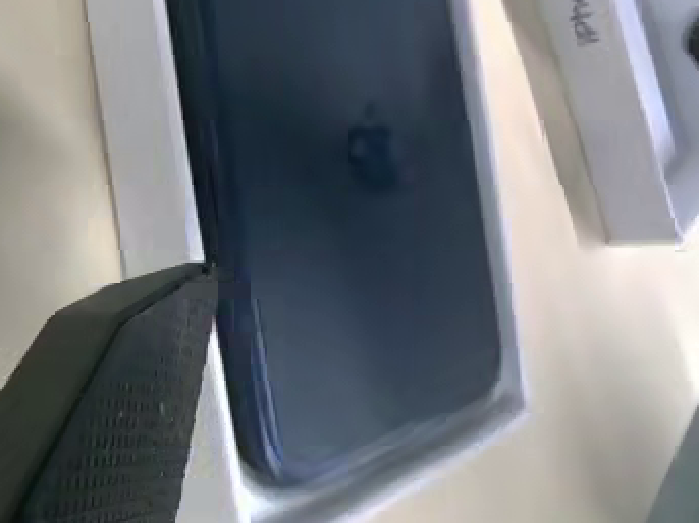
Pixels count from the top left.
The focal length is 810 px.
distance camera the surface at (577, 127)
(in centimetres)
27.7 cm
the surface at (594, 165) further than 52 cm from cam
no
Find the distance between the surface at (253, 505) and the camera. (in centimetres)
13.9 cm
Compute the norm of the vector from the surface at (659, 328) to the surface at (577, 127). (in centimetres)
9.9 cm
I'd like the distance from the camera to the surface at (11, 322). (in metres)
0.127 m
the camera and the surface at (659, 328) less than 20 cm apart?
no
